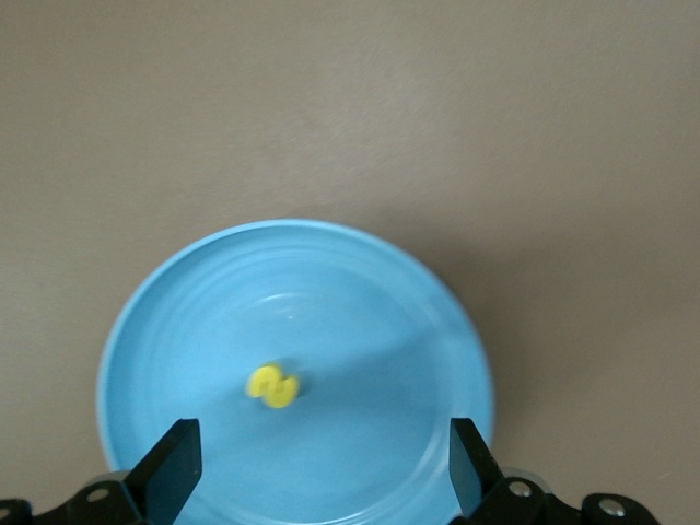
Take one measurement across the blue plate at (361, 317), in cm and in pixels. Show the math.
Actual span ≈ 19.3 cm
Edges: (100, 372), (489, 372)
Span in the image = 489 - 100 = 389 px
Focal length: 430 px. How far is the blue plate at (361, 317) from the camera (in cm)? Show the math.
Distance = focal length * actual span / span in the image = 430 * 19.3 / 389 = 21.3 cm
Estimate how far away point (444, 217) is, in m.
0.223
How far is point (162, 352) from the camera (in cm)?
22.5
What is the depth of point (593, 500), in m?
0.098
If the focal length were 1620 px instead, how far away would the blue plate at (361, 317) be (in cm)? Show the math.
Distance = focal length * actual span / span in the image = 1620 * 19.3 / 389 = 80.4 cm
